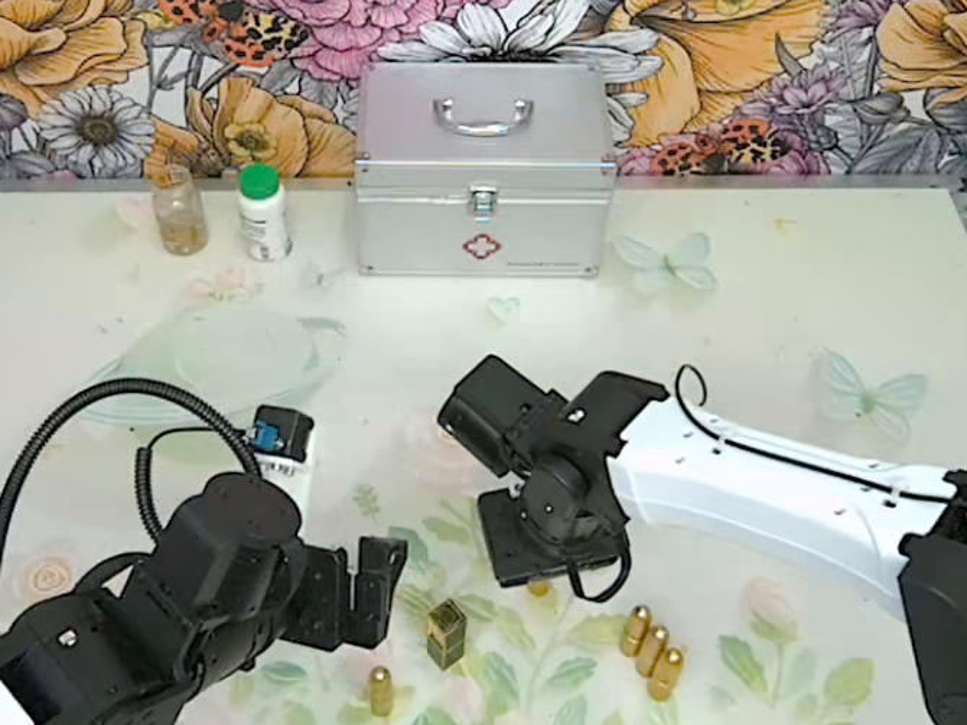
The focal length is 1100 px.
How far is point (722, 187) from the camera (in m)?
1.29
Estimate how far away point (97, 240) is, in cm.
119.4
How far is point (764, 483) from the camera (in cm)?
56.2
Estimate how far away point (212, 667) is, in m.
0.60
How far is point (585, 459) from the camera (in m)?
0.64
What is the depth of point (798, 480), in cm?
55.2
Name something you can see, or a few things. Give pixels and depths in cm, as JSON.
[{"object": "white bottle green cap", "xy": [261, 204], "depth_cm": 111.9}, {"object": "gold lipstick pair", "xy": [660, 667], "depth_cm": 84.7}]
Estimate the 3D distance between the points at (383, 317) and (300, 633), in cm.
47.9
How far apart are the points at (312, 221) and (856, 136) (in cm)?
62.3
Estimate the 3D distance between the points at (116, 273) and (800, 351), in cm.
71.1
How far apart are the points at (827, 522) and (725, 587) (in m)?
0.44
